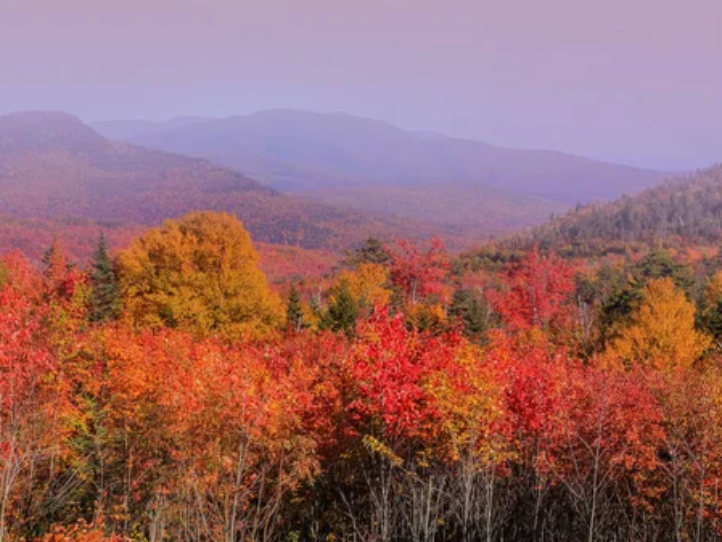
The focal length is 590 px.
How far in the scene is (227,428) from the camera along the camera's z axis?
610 inches

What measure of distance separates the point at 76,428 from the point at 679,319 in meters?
39.3

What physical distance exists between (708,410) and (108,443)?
19159mm

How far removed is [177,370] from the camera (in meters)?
20.4

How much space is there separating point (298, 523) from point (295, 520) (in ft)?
2.90

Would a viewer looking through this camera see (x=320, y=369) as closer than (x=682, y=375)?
Yes

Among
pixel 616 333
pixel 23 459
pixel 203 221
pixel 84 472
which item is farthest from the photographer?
pixel 616 333

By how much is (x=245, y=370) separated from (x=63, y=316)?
1510 cm

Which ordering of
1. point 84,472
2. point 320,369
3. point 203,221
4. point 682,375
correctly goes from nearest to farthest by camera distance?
point 84,472, point 320,369, point 682,375, point 203,221

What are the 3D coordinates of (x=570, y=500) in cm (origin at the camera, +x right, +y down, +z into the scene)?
(687, 755, 1944)

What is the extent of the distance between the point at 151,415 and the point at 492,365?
35.9ft

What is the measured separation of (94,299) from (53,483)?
25.1 m

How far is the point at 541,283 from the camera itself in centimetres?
6041

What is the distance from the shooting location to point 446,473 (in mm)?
18089

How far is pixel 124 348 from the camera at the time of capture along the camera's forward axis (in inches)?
991

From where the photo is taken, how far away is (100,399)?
23.9 m

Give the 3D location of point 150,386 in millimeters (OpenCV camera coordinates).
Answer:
(-7038, 3873, 19806)

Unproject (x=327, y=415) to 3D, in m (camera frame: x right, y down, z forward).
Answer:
(-1.13, 4.86, 19.86)

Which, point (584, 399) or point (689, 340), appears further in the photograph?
point (689, 340)

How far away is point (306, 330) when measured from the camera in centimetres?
4932

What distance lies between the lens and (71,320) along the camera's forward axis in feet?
80.2

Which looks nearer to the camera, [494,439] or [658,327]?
[494,439]

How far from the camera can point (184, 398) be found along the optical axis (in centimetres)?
1618
